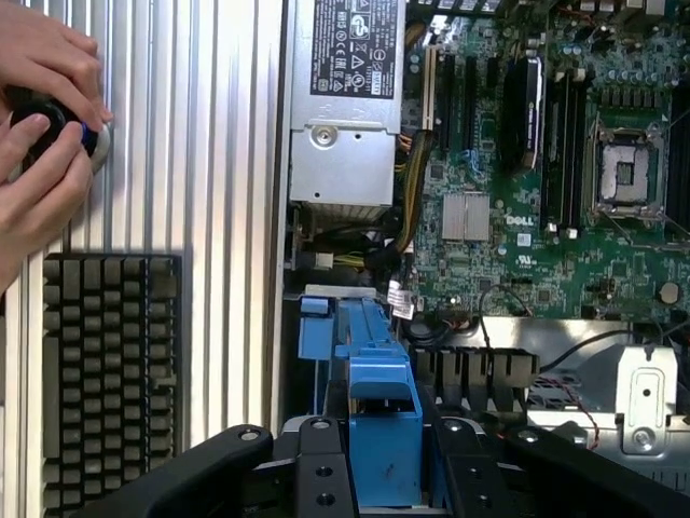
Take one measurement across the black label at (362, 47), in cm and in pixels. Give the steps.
Physical span: about 4.9 cm
Edge pixels: (313, 46), (395, 49)
Span in pixels = sqrt((395 - 313)^2 + (49 - 46)^2) = 82 px
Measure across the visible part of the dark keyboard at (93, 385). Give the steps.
Physical span: about 12.1 cm
Edge pixels: (44, 385), (177, 386)
Span in pixels = sqrt((177 - 44)^2 + (386 - 385)^2) = 133 px
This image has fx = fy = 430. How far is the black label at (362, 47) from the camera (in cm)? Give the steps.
Distance from the camera = focal length * physical span / span in pixels = 430 * 4.9 / 82 = 25.7 cm
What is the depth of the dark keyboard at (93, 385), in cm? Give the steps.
Distance from the camera = focal length * physical span / span in pixels = 430 * 12.1 / 133 = 39.1 cm
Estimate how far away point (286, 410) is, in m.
0.310
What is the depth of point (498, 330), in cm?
42.1
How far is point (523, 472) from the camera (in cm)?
9.6
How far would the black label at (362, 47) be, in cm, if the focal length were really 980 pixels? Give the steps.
Distance from the camera = focal length * physical span / span in pixels = 980 * 4.9 / 82 = 58.6 cm
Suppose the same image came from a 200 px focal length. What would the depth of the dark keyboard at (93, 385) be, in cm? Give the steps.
Distance from the camera = focal length * physical span / span in pixels = 200 * 12.1 / 133 = 18.2 cm
